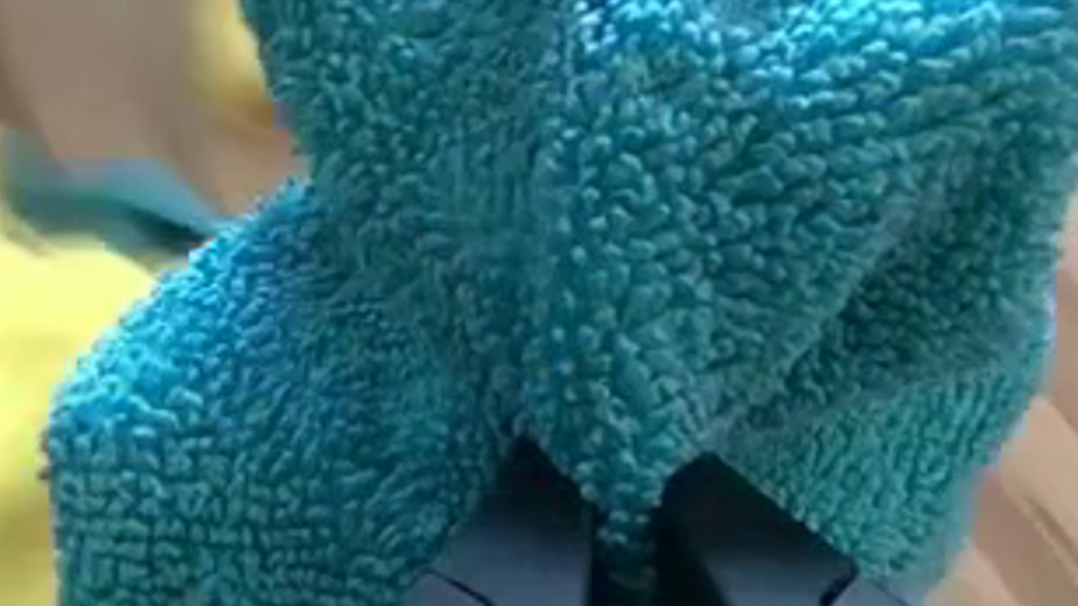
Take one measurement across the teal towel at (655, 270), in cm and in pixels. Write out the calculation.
Real span ≈ 7.9 cm
Edges: (306, 159), (1033, 392)
Apparent span = √((1033 - 306)² + (392 - 159)²) = 763 px
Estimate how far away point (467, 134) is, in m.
0.109
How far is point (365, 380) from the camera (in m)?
0.117
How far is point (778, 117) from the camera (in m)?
0.092
